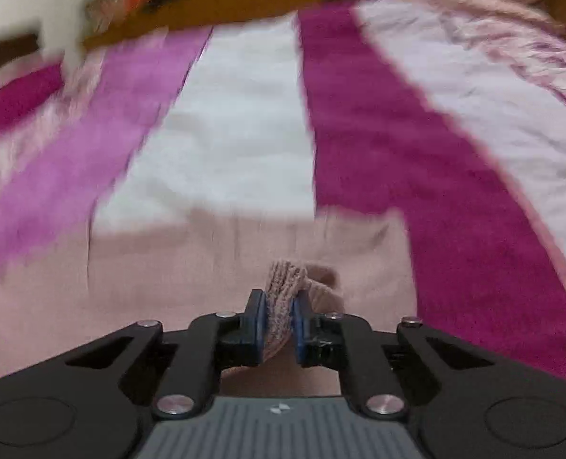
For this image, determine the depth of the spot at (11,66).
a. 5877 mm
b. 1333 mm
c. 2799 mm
b.
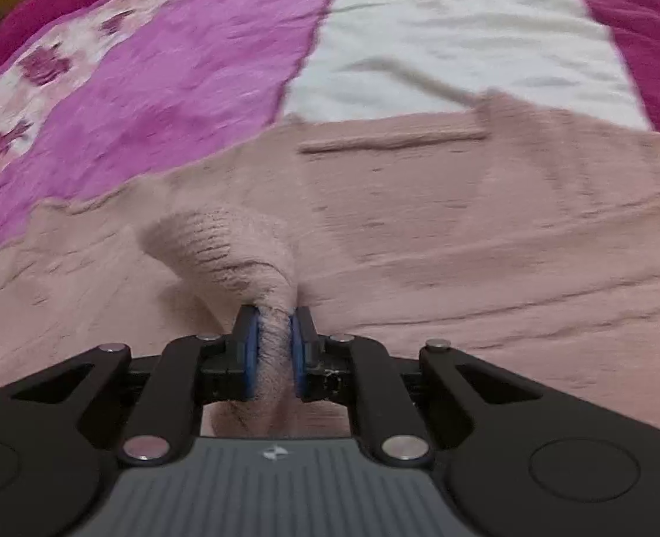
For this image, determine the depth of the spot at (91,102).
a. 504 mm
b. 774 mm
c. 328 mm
a.
